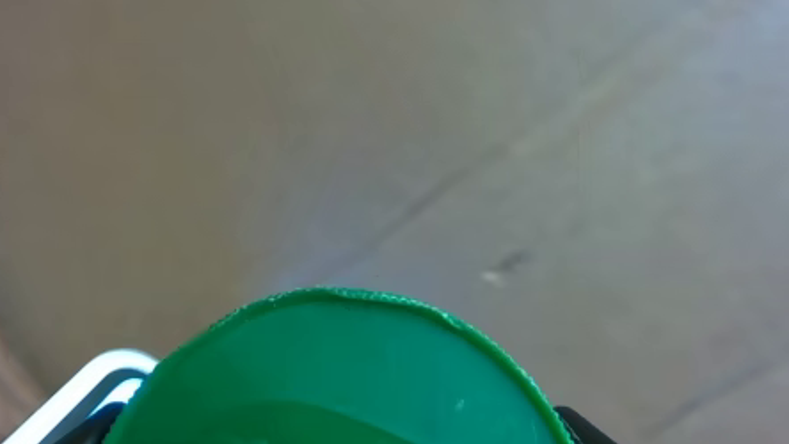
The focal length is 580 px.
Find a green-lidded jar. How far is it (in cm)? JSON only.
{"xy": [340, 425], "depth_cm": 7.3}
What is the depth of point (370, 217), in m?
0.26
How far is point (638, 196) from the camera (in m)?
0.24
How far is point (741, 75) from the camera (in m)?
0.23
